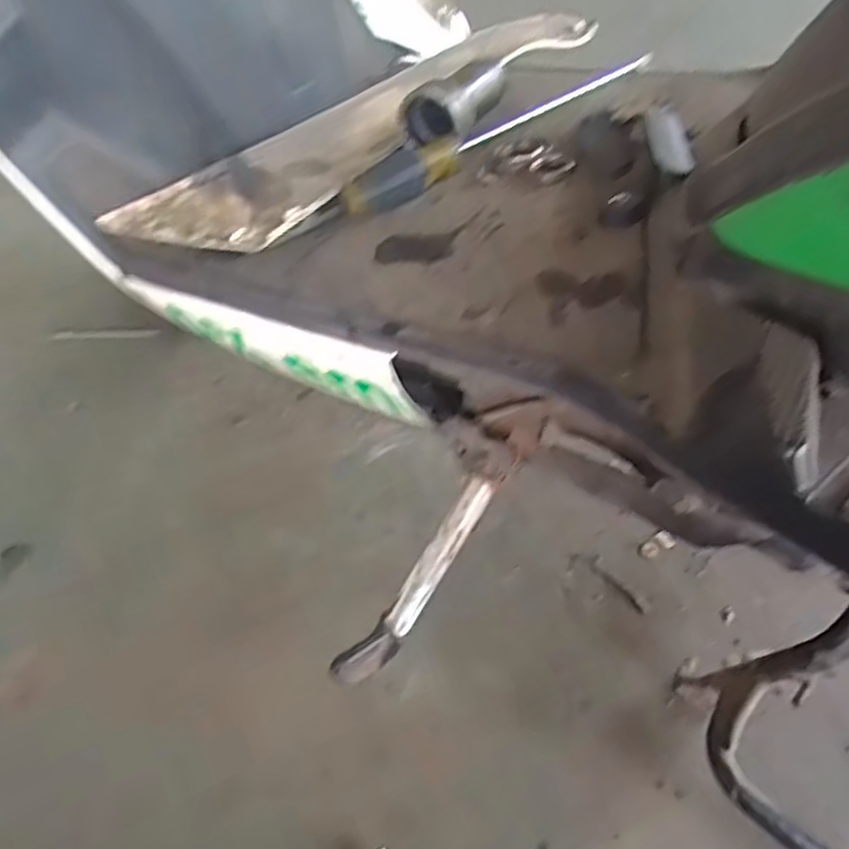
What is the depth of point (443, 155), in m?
0.59
